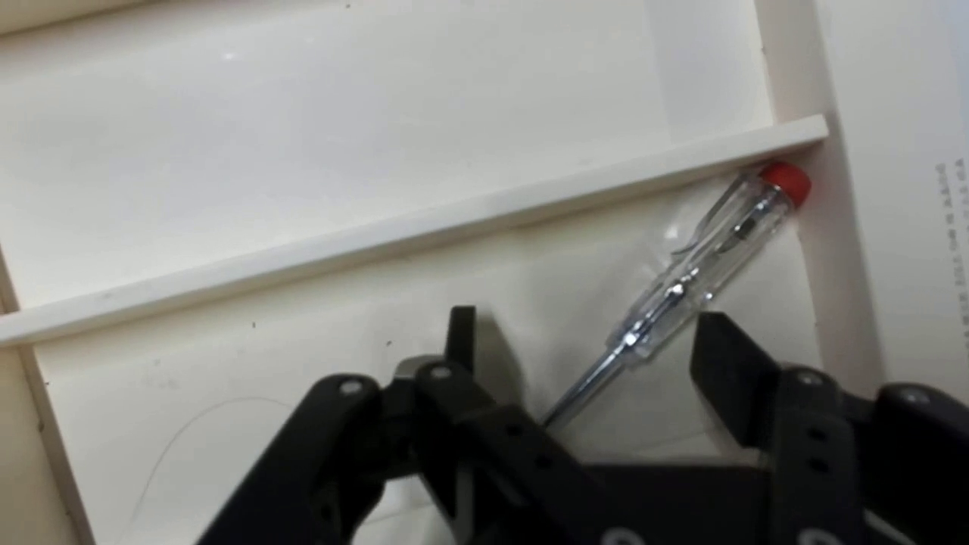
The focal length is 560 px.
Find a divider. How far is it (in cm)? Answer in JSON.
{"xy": [425, 219], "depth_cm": 16.2}
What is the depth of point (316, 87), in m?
0.17
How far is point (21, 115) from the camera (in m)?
0.16
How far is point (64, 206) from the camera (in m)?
0.17
